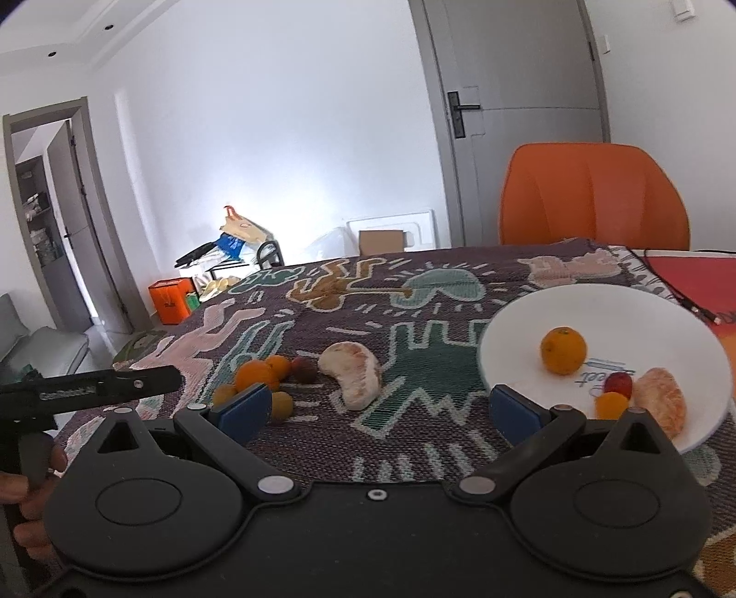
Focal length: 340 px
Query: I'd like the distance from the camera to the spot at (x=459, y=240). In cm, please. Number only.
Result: 172.5
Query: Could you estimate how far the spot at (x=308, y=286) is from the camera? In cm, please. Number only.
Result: 50.1
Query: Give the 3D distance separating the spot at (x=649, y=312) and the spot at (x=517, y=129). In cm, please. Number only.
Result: 148.9
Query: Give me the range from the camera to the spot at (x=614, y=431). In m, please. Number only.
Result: 0.066
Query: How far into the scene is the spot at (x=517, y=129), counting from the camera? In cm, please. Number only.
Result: 139.4
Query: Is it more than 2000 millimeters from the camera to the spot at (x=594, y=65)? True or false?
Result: false
